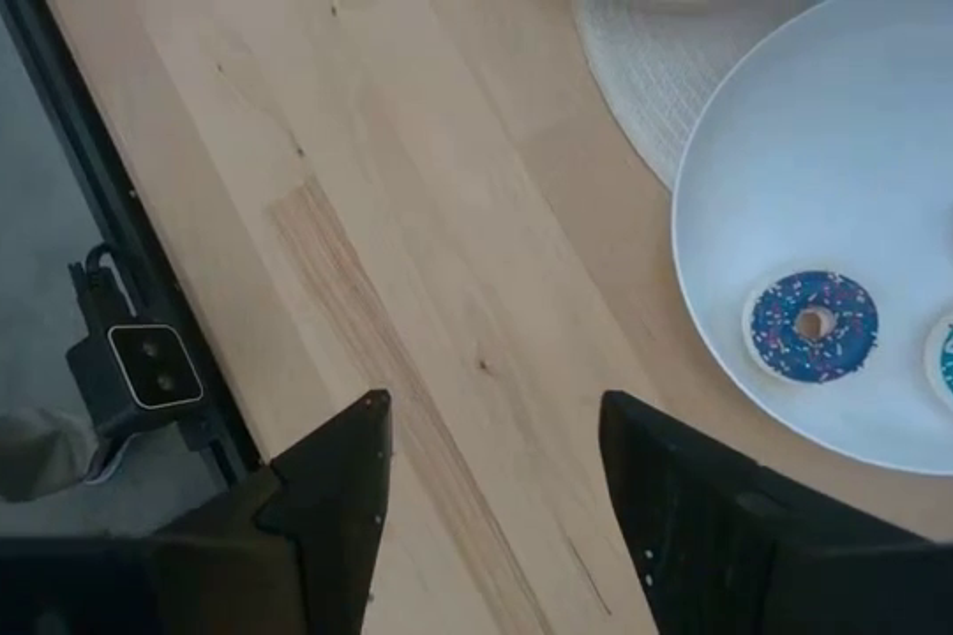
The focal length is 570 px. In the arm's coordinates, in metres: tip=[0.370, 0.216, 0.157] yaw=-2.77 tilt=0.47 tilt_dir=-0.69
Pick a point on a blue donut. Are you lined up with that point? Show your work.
Blue donut: pixel (809, 360)
Spot straight below the gripper: (560, 371)
Offset right in the picture ≈ 0.100 m
Offset up in the picture ≈ 0.006 m
Picture right, in the arm's axes = (cos(yaw), sin(yaw)) = (cos(-2.77), sin(-2.77)) = (-0.932, -0.363)
Picture up, in the arm's axes = (-sin(yaw), cos(yaw)) = (0.363, -0.932)
Move = offset right · picture right + offset up · picture up = 0.100 · (-0.932, -0.363) + 0.006 · (0.363, -0.932) = (-0.091, -0.042) m
Target = tip + move = (0.370, 0.216) + (-0.091, -0.042) = (0.279, 0.174) m
Length of the move = √((-0.091)² + (-0.042)²) = 0.100 m
Lined up (within 0.02 m)? 0.100 ≥ 0.02, so no
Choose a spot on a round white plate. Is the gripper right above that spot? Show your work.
Round white plate: pixel (855, 140)
Spot straight below the gripper: (560, 371)
Offset right in the picture ≈ 0.126 m
Offset up in the picture ≈ 0.101 m
Picture right, in the arm's axes = (cos(yaw), sin(yaw)) = (cos(-2.77), sin(-2.77)) = (-0.932, -0.363)
Picture up, in the arm's axes = (-sin(yaw), cos(yaw)) = (0.363, -0.932)
Move = offset right · picture right + offset up · picture up = 0.126 · (-0.932, -0.363) + 0.101 · (0.363, -0.932) = (-0.081, -0.140) m
Target = tip + move = (0.370, 0.216) + (-0.081, -0.140) = (0.289, 0.076) m
Length of the move = √((-0.081)² + (-0.140)²) = 0.162 m
Lined up (within 0.02 m)? 0.162 ≥ 0.02, so no
